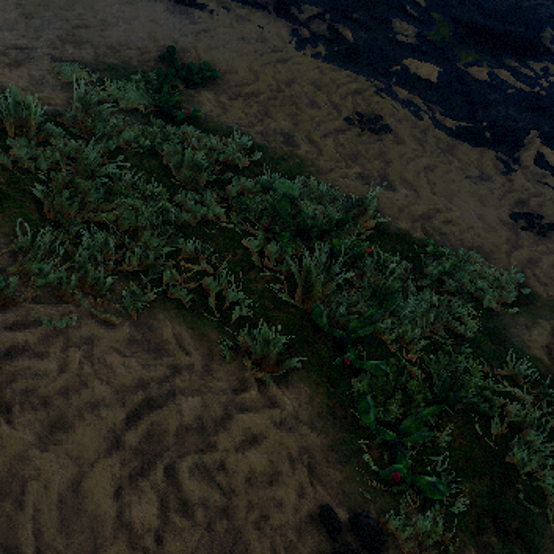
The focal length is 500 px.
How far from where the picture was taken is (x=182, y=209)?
452 centimetres

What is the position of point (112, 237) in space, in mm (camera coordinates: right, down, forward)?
(-1236, -306, 3732)

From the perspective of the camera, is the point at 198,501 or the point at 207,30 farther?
the point at 207,30

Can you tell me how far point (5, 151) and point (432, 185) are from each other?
5248 millimetres

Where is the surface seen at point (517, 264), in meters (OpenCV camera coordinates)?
(2.85, -0.17, 6.02)

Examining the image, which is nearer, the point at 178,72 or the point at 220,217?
the point at 220,217

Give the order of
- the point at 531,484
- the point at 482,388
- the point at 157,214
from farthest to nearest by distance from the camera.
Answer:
the point at 157,214
the point at 482,388
the point at 531,484

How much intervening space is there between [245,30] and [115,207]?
5.89 m

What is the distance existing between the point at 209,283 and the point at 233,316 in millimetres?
363

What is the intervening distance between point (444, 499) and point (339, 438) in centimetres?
66

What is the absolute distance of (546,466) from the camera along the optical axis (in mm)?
3533

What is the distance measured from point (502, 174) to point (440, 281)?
11.6 feet

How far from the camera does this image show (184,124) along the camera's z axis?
5.73m

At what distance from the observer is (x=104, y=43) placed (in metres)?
7.11

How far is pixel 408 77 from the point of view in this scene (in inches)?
341

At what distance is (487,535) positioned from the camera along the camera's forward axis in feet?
9.63

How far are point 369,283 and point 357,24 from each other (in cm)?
677

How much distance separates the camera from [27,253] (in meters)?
3.22

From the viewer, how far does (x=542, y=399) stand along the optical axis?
413cm

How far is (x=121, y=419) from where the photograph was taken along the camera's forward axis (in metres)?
2.59

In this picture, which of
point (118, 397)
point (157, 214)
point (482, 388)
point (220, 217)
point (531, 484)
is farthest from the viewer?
point (220, 217)

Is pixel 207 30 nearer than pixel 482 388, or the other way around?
pixel 482 388

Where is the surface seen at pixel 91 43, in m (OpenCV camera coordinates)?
(-2.69, -3.42, 7.04)
